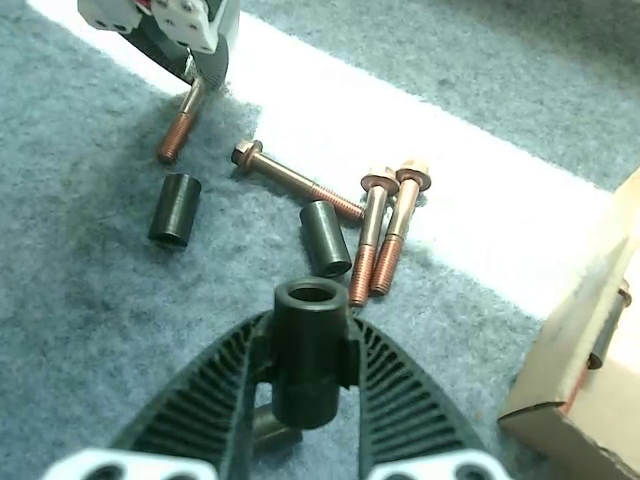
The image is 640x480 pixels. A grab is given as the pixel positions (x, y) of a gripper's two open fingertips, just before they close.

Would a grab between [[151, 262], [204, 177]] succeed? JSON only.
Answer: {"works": true}

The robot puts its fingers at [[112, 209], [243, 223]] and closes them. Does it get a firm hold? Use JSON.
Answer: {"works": true}

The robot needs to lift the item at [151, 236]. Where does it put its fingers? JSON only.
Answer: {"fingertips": [[136, 213], [218, 220]]}

